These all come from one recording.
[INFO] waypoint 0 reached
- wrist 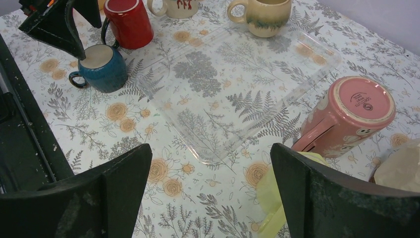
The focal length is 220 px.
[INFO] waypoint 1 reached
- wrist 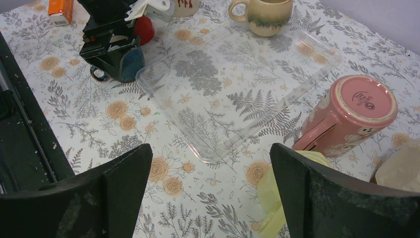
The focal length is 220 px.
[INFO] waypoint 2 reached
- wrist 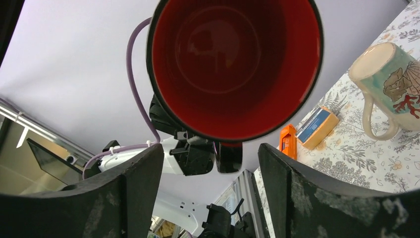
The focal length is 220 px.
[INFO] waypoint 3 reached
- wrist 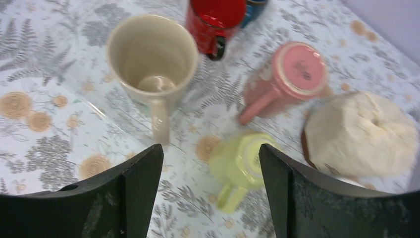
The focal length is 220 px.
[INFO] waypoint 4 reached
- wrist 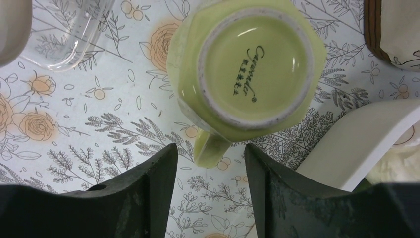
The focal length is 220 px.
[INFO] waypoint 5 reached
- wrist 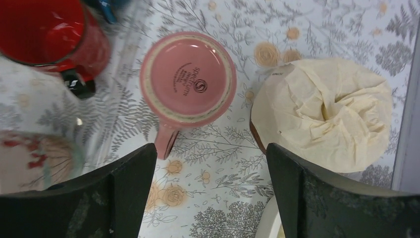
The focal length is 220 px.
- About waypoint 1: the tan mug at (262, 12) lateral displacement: 4.1 inches to the right
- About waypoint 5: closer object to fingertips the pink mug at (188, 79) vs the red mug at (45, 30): the pink mug
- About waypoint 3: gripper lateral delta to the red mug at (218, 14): 0.5 inches to the right
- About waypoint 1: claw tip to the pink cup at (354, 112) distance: 8.7 inches
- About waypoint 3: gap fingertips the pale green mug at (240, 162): 4.2 inches
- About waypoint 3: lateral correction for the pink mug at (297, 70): right
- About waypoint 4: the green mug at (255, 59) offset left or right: 0.7 inches to the right
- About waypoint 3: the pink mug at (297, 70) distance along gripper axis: 6.1 inches
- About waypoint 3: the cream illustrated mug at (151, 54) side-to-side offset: 3.1 inches to the left
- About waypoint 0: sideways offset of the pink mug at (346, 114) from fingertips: 6.8 inches to the right
